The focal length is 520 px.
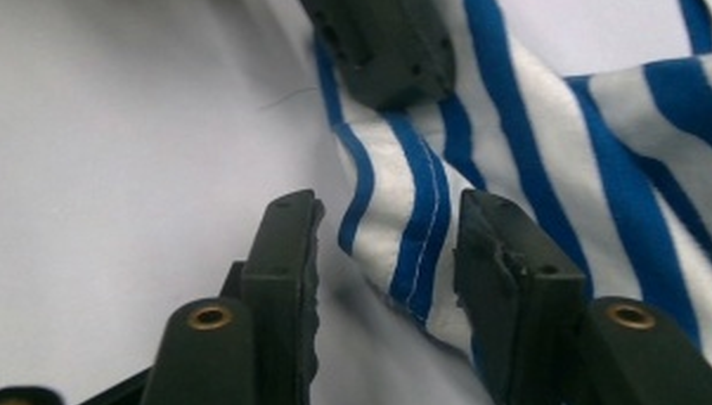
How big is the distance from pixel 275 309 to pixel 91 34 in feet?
0.37

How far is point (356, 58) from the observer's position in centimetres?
11.9

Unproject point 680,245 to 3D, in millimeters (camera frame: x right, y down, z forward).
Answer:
(60, 8, 96)

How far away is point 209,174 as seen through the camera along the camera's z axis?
4.87 inches

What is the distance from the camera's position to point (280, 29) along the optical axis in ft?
0.50

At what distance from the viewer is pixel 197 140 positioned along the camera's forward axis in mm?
128

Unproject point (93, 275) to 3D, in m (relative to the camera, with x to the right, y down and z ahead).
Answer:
(-0.056, 0.016, 0.108)

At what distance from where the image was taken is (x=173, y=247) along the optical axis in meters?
0.11

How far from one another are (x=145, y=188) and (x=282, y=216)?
0.170ft

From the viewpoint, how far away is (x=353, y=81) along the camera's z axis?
0.12 meters

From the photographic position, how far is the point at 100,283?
0.11 metres

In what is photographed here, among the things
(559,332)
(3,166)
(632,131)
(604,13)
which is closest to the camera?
(559,332)

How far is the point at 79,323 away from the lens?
0.10 metres

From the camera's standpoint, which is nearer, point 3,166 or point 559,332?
point 559,332

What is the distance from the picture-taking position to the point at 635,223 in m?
0.10

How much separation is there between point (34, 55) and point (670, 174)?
0.15 metres

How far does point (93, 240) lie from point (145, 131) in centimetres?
3.1

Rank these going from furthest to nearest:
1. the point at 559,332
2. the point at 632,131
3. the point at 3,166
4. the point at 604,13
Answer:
the point at 604,13 → the point at 3,166 → the point at 632,131 → the point at 559,332

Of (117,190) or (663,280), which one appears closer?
(663,280)

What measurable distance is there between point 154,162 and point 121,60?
3.5cm

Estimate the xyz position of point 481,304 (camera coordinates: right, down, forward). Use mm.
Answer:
(20, 16, 83)
